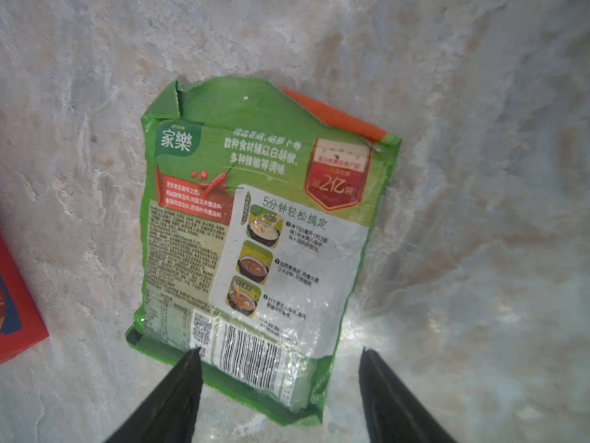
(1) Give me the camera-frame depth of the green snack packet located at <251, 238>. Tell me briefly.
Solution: Roughly 116 mm from the viewpoint.
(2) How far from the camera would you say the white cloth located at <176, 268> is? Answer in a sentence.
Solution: I don't see a white cloth.
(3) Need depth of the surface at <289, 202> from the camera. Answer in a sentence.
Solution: Its depth is about 108 mm.
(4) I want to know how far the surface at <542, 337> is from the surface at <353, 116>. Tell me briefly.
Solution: Looks like 106 mm.
